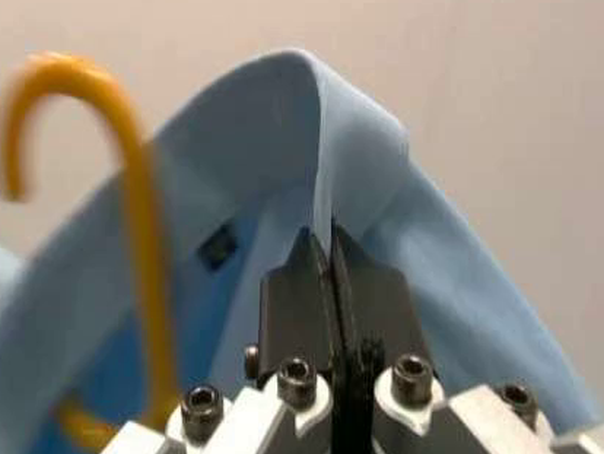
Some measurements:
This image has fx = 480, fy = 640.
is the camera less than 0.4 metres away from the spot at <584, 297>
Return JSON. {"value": false}
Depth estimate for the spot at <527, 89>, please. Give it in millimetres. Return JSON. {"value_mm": 644}
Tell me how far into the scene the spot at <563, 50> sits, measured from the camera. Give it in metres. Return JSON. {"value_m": 0.631}
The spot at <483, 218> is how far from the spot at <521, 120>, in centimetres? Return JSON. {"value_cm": 10.8}
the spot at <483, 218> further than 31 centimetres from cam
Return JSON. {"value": true}
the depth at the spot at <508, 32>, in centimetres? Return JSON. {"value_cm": 66.4}
